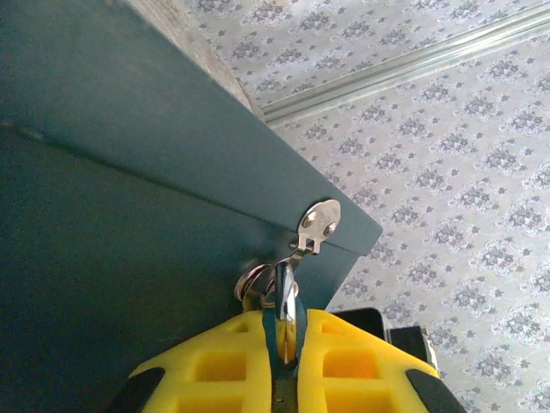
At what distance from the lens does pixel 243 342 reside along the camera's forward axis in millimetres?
73

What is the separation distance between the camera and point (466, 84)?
2.240ft

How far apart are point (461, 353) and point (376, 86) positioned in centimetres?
55.0

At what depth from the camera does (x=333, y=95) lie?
749 millimetres

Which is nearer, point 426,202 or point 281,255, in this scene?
point 281,255

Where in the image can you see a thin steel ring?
(253, 284)

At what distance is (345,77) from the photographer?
733 mm

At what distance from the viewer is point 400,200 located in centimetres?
67.5

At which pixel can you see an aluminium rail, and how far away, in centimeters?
(405, 64), 70.9 centimeters

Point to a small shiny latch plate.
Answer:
(320,219)

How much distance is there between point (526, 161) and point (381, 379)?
0.72m

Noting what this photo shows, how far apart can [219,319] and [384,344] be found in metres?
0.05

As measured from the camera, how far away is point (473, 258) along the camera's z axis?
61.1 centimetres

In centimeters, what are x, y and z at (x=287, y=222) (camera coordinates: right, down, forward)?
(0.2, 0.4, 9.8)

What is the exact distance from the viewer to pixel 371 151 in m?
0.72

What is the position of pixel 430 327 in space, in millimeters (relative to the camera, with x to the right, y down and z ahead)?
(276, 219, 609)

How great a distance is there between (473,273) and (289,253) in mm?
615

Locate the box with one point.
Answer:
[130, 215]

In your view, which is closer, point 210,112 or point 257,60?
point 210,112

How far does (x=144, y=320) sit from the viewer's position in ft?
0.26

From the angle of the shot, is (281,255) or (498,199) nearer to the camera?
(281,255)
